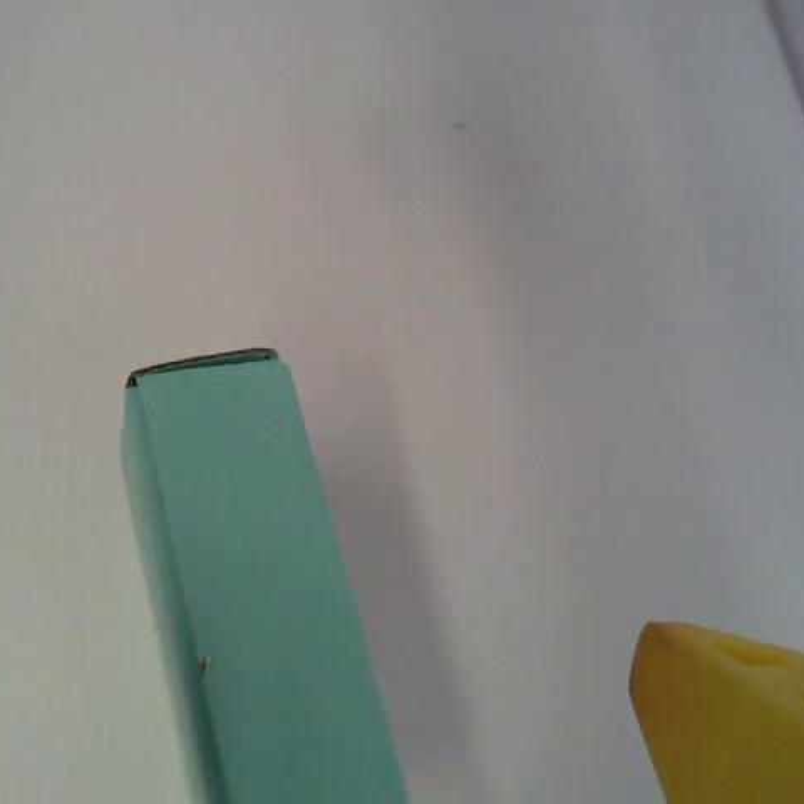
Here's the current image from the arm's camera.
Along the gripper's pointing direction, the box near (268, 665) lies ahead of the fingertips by 3cm.
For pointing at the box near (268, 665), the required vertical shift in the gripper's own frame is down.
